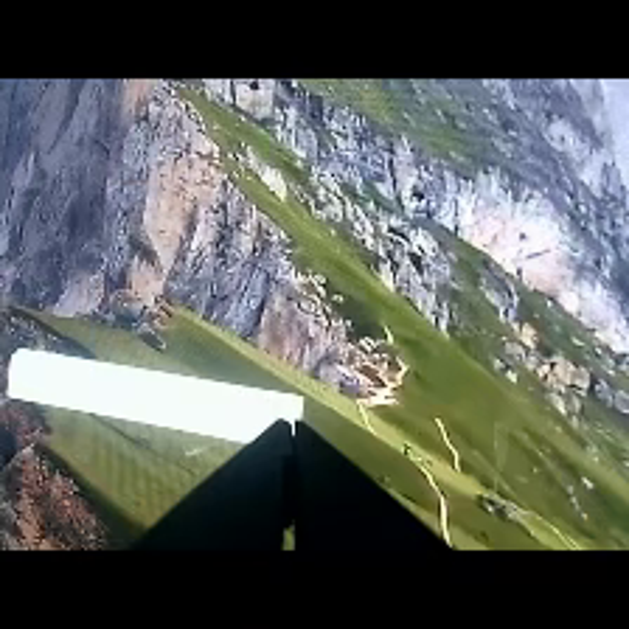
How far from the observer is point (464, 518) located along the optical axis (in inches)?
14.73

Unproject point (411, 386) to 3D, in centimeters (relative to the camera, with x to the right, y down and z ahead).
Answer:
(8.1, 2.2, 37.8)

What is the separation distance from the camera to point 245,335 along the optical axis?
0.401 m

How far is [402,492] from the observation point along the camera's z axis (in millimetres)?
382

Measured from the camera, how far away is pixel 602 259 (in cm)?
35.1

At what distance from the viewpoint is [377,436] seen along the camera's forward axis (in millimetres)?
385

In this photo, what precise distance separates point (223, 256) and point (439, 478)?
0.614 ft

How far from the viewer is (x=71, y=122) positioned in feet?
1.388

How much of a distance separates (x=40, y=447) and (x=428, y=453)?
0.256 metres

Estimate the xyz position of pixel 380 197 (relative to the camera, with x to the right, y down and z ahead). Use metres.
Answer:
(0.063, -0.089, 0.378)

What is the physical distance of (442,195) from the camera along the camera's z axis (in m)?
0.370

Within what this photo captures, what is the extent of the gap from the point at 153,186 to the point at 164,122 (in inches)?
1.61

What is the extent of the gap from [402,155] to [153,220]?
160 mm

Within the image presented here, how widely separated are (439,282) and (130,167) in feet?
0.683

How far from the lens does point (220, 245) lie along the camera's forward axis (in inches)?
15.84

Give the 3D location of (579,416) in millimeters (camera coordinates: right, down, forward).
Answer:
(170, 38, 358)

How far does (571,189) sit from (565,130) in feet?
0.106

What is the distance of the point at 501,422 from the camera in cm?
36.7
